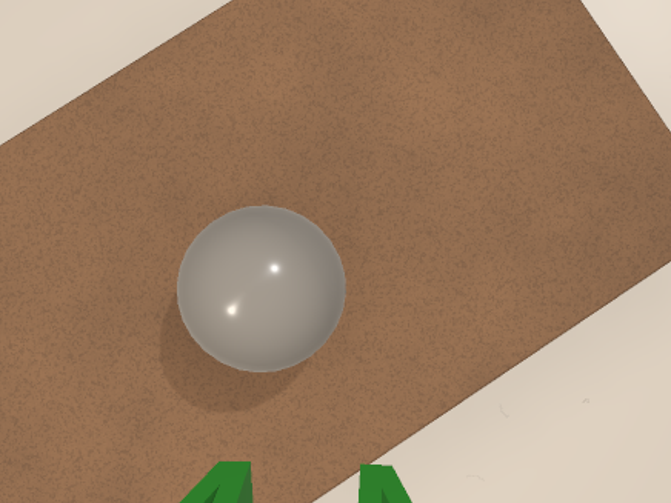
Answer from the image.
Question: Out of the ball at (260, 288) and the box at (334, 119), which is closer in?
Answer: the ball

Question: Straight-line distance, the ball at (260, 288) to the box at (334, 119)?
Answer: 6.5 centimetres

Question: closest to cam between pixel (171, 329) and pixel (597, 422)?
Answer: pixel (171, 329)

Question: How far back from the lens is pixel (140, 276)?
Answer: 17.7 centimetres

Question: Distance between pixel (374, 99) and pixel (225, 205) please
Answer: 5.3 centimetres

Question: Give me the range from the camera to pixel (20, 263).
Answer: 17.9 centimetres

Question: What is the distance between the camera and pixel (322, 425)?
Answer: 17.2 centimetres

Question: Is distance camera to pixel (374, 99) smaller than 40 centimetres? (yes/no)
Answer: yes

